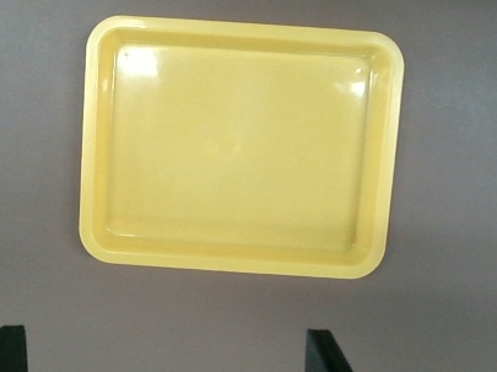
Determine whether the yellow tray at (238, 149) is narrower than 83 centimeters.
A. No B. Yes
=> B. Yes
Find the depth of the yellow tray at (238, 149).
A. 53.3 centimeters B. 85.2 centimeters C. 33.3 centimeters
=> A. 53.3 centimeters
